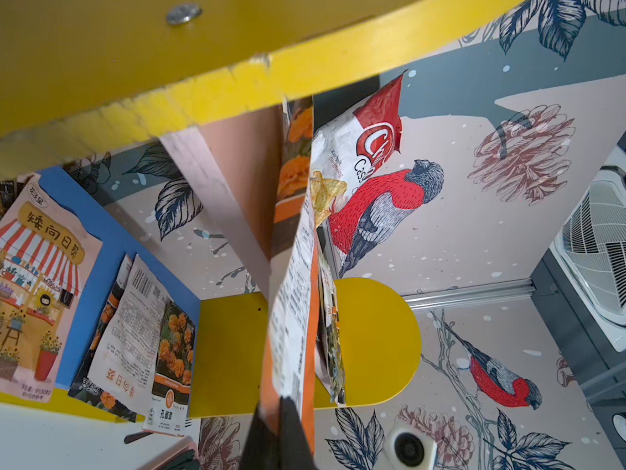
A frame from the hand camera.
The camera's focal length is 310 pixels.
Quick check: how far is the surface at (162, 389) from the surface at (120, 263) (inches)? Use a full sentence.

The 3D distance between the surface at (162, 389) and the surface at (120, 263) comes to 7.4 inches.

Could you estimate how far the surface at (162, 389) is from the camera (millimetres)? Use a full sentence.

The range from the camera to the surface at (162, 389) is 430 millimetres.

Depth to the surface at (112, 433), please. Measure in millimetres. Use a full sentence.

The surface at (112, 433) has a depth from the camera of 497 millimetres.

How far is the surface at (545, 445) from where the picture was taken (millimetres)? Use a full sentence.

The surface at (545, 445) lies at roughly 749 millimetres from the camera.

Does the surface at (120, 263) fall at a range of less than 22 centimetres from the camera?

No.

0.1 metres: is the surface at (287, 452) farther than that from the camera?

No.

